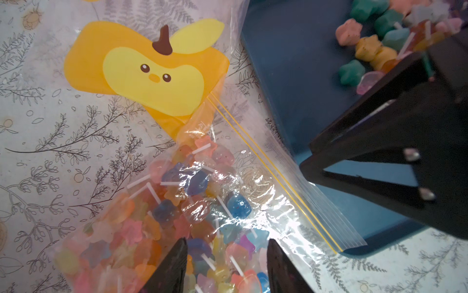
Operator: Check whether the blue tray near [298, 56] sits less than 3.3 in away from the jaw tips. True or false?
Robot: false
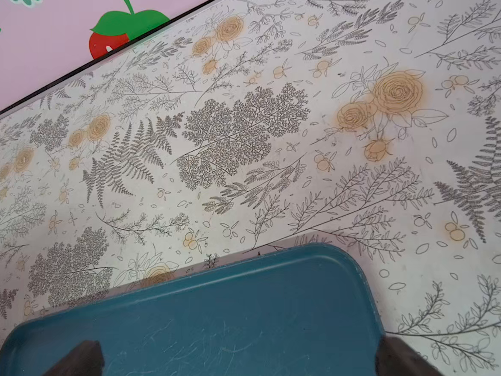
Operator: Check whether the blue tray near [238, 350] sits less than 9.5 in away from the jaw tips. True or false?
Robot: true
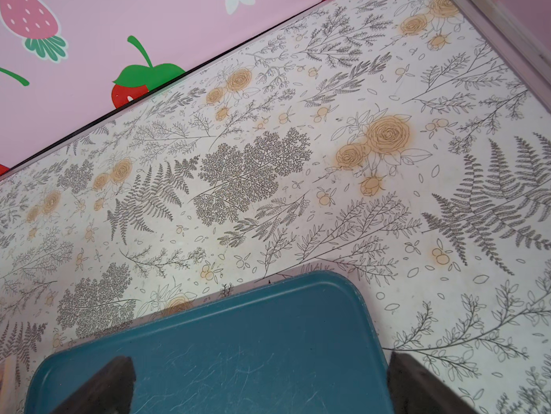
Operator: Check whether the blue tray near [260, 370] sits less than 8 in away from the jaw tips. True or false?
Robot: true
